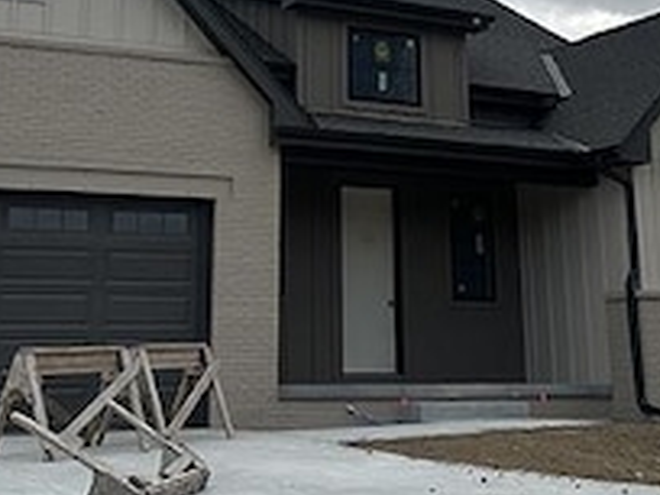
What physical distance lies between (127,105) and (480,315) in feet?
19.1

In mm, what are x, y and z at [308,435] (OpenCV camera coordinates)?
(-213, 1853, 11615)

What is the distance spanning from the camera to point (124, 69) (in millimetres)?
12400

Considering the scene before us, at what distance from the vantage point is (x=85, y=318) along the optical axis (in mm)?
12080

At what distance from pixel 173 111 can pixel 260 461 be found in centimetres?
478

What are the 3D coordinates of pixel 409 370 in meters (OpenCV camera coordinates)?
(1.02, 1.57, 15.01)

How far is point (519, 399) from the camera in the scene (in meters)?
13.9

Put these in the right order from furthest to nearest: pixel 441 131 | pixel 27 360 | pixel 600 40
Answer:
pixel 600 40 > pixel 441 131 > pixel 27 360

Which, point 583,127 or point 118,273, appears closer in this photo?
point 118,273

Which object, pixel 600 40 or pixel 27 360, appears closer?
pixel 27 360

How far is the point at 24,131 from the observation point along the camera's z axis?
1186 centimetres

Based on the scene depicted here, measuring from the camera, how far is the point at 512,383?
598 inches

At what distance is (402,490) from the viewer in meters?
7.77

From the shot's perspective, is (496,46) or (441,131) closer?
(441,131)

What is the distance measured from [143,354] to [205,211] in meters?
3.67

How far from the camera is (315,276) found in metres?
14.7

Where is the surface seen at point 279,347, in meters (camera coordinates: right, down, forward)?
(-0.61, 1.19, 13.97)

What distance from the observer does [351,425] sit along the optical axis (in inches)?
505

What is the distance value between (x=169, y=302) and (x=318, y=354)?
8.71ft

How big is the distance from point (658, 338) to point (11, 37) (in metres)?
8.49

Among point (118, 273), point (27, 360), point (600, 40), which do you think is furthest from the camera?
point (600, 40)

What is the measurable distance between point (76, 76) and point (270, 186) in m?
2.51

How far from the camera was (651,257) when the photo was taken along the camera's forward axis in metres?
14.5
